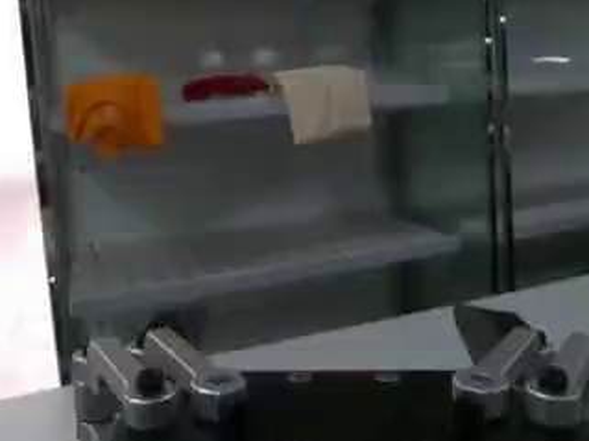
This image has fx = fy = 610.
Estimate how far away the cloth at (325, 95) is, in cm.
132.5
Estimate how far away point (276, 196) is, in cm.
168.8
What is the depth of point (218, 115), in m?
1.259
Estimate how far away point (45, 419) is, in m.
0.598
